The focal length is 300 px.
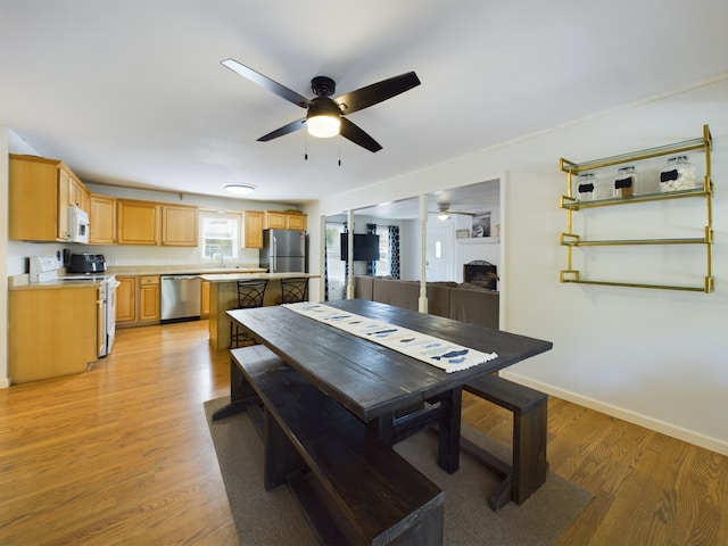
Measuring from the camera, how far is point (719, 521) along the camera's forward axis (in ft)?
4.70

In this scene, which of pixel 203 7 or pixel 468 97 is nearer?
pixel 203 7

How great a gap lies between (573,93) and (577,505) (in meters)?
2.51

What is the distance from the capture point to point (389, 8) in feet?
4.57

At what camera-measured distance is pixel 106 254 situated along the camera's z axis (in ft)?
16.8

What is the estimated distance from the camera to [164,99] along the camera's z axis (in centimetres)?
222

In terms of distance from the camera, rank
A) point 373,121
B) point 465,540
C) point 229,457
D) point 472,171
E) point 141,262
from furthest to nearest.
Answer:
1. point 141,262
2. point 472,171
3. point 373,121
4. point 229,457
5. point 465,540

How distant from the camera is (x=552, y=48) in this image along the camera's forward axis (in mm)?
1657

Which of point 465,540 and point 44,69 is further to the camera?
point 44,69

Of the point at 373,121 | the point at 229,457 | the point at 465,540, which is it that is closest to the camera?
the point at 465,540

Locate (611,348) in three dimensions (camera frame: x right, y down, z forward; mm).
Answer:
(1926, 589, 2369)

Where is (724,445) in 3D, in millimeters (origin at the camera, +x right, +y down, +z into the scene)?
(2272, 1087, 1920)

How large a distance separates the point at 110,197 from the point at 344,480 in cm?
579

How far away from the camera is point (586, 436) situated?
2.11 m

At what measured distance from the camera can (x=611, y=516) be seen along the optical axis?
4.80 ft

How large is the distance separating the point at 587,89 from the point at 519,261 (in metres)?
1.42

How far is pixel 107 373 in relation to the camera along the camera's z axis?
10.1 feet

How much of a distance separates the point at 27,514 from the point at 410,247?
7818 millimetres

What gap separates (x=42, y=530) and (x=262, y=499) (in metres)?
0.94

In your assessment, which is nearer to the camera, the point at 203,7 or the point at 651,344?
the point at 203,7

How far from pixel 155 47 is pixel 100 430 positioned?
247 centimetres

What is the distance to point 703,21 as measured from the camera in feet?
4.81

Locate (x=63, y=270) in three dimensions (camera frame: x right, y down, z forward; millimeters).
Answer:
(-4129, -39, 4176)
